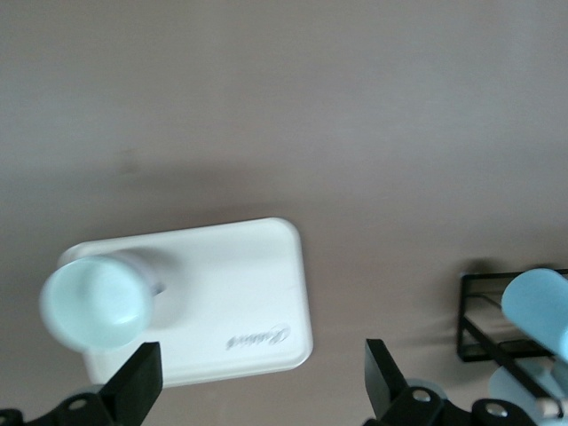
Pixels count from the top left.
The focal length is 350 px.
**Question:** Which way is the tray at [239, 292] from the fingertips, left or right, and how far?
Options: 5.5 cm right | 5.5 cm left
**Answer:** 5.5 cm left

**Question:** the depth at the blue cup at [536, 306]?
Options: 26.2 cm | 37.4 cm
**Answer:** 37.4 cm

**Question:** Say whether the pale bowl at [96, 301] is less than 70 cm from the pincer tips.
Options: Yes | No
**Answer:** Yes

**Question:** Exercise: find the lateral displacement from the fingertips to the blue cup at [536, 306].
Options: 28.4 cm right | 28.4 cm left
**Answer:** 28.4 cm right

**Question:** The tray at [239, 292] is how far from the camera?
Options: 31.8 cm | 46.8 cm
**Answer:** 46.8 cm

